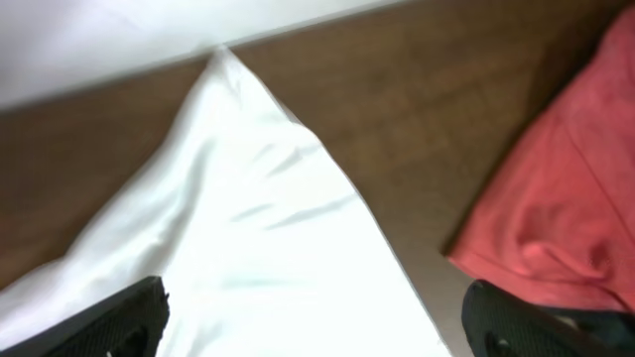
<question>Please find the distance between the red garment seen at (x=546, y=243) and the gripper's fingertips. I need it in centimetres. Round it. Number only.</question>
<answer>26</answer>
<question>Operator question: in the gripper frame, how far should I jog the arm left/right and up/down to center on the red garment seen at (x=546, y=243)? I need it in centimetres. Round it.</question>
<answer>19 right and 9 down</answer>
